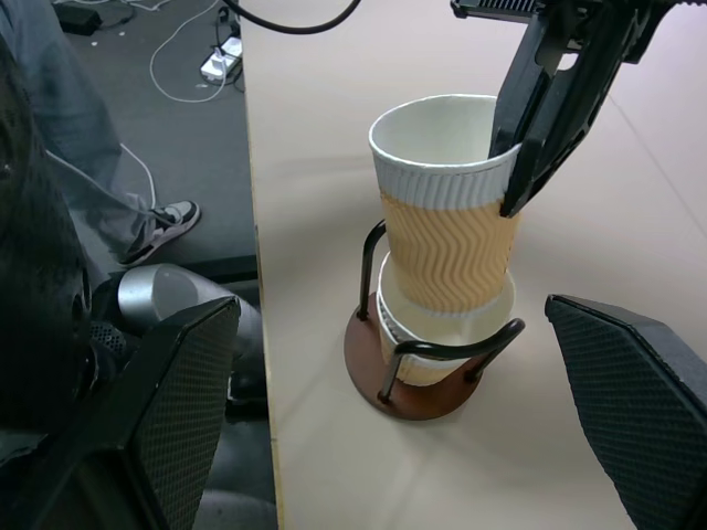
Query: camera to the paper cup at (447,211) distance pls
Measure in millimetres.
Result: It's roughly 166 mm from the lens.
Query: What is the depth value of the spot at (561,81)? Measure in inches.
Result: It's about 5.9 in away.
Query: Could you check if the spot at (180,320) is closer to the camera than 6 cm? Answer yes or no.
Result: no
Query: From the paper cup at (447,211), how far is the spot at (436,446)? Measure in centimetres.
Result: Approximately 19.8 cm.
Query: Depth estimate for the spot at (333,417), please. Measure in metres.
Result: The spot at (333,417) sits about 0.309 m away.
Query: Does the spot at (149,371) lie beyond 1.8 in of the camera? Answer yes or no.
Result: yes
